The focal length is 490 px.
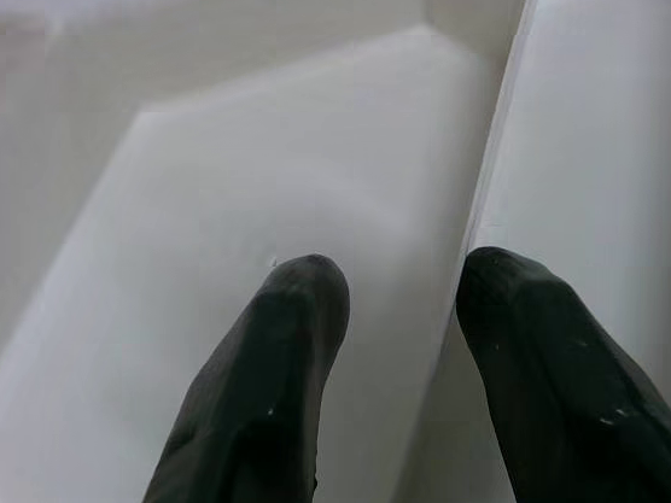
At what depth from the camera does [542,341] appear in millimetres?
64

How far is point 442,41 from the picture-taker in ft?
0.551

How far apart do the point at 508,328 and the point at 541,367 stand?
1.1 centimetres

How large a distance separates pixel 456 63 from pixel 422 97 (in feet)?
0.051

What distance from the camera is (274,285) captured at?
8.2 centimetres

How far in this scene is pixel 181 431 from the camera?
0.063 meters

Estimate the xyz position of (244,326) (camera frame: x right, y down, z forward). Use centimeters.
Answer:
(-1.3, 1.0, 7.0)

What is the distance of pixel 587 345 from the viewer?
0.203ft

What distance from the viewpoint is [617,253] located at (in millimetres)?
117

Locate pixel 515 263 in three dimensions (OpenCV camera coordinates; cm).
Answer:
(3.1, 0.2, 8.3)

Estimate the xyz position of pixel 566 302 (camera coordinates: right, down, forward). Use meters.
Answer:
(0.034, 0.007, 0.069)

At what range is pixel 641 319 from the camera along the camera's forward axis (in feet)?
0.351

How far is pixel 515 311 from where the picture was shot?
0.236 ft

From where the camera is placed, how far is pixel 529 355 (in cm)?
6.5
